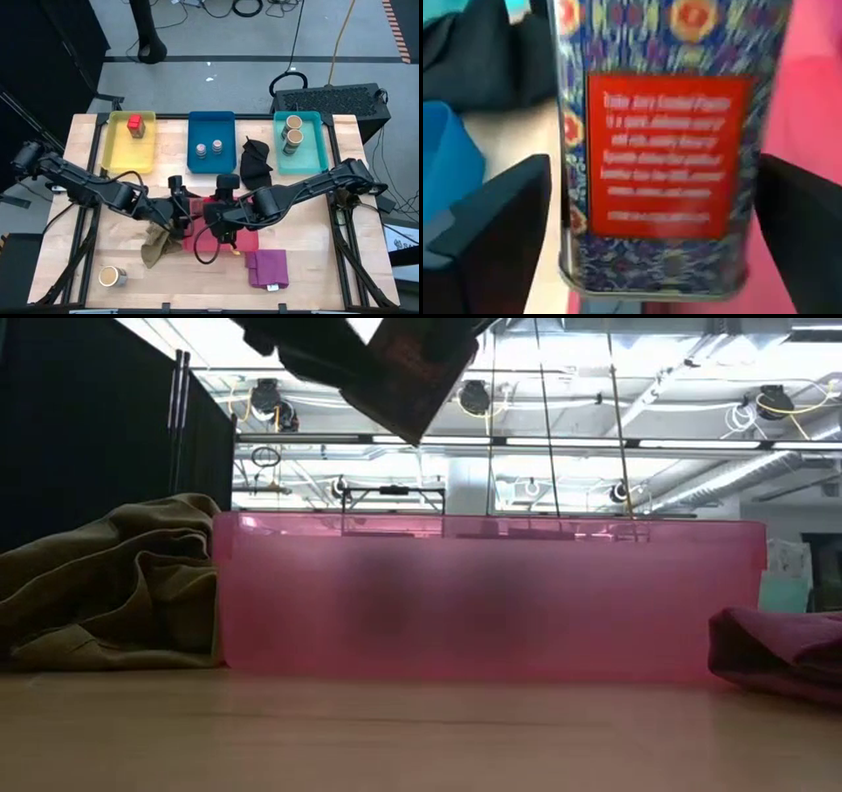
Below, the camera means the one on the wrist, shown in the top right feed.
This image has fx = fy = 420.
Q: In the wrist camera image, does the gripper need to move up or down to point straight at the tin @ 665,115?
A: Up, as the camera sees it.
